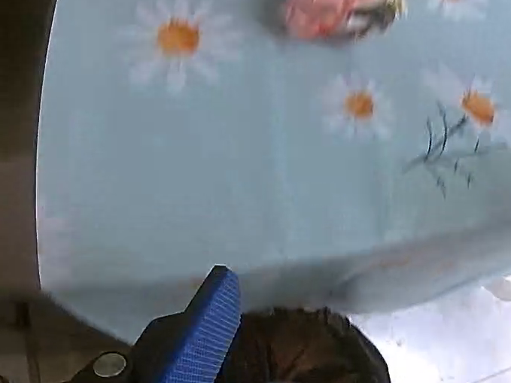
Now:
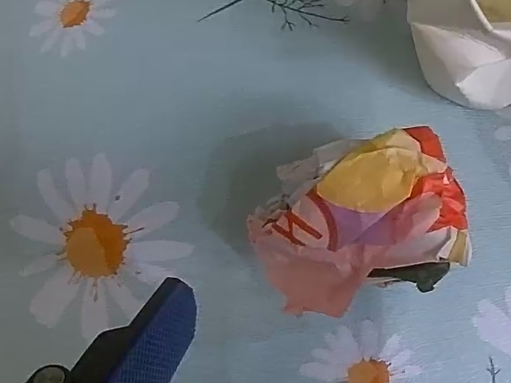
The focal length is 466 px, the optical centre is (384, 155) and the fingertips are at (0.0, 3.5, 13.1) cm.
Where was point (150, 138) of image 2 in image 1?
out of view
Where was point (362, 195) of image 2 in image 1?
out of view
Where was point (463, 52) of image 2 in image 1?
out of view
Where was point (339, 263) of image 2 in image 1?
[336, 3]
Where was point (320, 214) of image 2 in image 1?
out of view
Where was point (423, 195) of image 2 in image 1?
out of view
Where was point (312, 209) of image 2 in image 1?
out of view
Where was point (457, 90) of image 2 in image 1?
out of view
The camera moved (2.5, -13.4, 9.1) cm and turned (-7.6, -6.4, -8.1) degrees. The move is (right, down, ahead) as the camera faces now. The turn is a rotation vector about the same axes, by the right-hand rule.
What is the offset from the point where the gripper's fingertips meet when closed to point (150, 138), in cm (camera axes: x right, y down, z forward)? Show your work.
In image 1: out of view, so can't triangulate
Depth by eye ≈ 14.6 cm
Right of the camera ≈ -8.1 cm
Down from the camera ≈ -0.6 cm
Offset = (right, down, depth) - fingertips = (-8.1, -0.6, 14.6) - (0.0, 3.5, 13.1) = (-8.1, -4.1, 1.5) cm
Between the fingers? no
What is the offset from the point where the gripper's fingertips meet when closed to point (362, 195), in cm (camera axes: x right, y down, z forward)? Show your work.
In image 1: out of view, so can't triangulate
Depth by eye ≈ 11.7 cm
Right of the camera = (x - centre x) · depth / focal length = (362 - 384) · 11.7 / 466 = -0.6 cm
Down from the camera = (y - centre y) · depth / focal length = (195 - 155) · 11.7 / 466 = 1.0 cm
Offset = (right, down, depth) - fingertips = (-0.6, 1.0, 11.7) - (0.0, 3.5, 13.1) = (-0.6, -2.5, -1.4) cm
Between the fingers? no
